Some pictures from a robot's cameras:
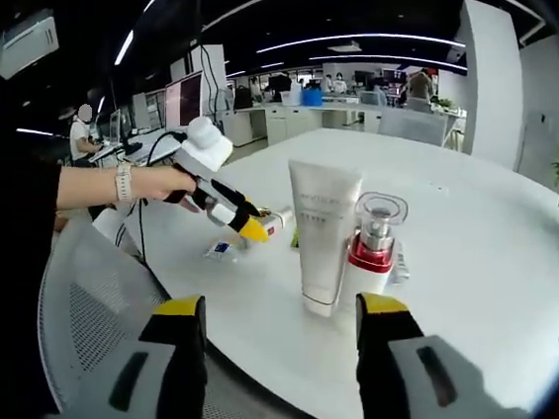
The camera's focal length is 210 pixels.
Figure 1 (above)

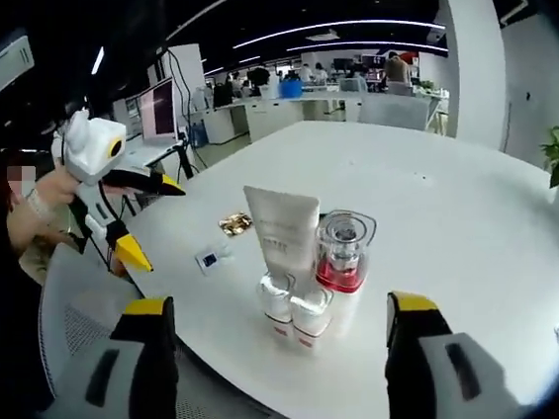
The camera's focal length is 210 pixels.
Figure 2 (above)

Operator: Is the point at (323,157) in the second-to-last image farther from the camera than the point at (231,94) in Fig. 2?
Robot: no
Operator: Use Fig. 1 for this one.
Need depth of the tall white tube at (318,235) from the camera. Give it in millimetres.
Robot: roughly 171 mm
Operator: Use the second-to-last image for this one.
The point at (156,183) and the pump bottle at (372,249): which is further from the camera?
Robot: the point at (156,183)
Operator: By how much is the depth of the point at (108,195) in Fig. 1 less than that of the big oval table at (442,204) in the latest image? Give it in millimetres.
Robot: 157 mm
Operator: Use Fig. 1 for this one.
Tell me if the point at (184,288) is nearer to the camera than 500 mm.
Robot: yes
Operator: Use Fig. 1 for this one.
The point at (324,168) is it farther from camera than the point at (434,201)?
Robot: no
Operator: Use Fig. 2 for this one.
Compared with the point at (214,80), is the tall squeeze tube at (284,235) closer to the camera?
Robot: yes
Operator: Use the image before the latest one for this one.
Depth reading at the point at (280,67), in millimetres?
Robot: roughly 4649 mm
